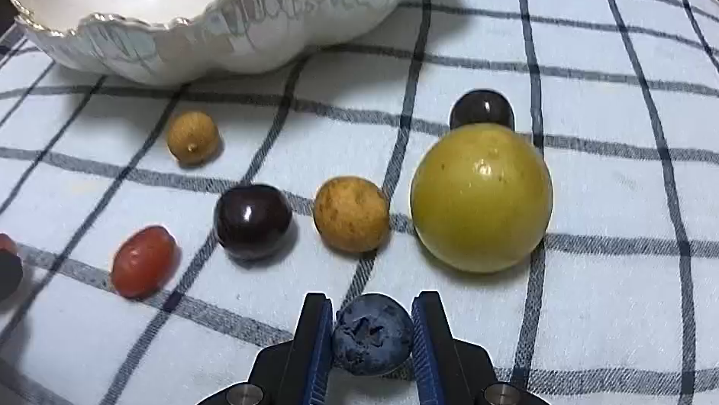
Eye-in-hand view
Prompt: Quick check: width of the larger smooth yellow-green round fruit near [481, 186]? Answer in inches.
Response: That'd be about 1.8 inches.

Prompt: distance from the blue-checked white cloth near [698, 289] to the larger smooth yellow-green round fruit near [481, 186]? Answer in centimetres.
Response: Somewhere around 9.6 centimetres.

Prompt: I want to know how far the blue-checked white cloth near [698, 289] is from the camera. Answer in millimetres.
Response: Looks like 140 millimetres.

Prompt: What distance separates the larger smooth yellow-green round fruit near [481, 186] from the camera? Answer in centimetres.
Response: Around 13.5 centimetres.

